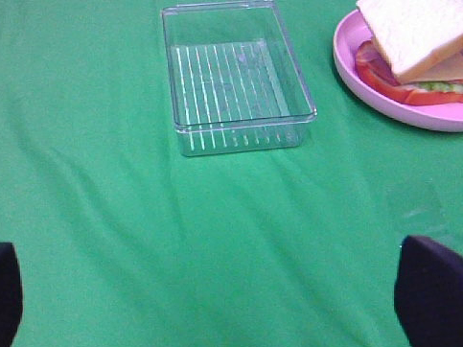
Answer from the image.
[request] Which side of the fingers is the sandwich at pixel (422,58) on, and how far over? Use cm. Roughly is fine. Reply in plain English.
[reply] The arm's lateral step to align the jaws with the sandwich at pixel (422,58) is 22 cm right.
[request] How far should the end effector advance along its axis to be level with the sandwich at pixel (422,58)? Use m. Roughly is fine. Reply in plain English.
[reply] Projected onto the approach axis, the distance from the fingertips to the sandwich at pixel (422,58) comes to 0.37 m.
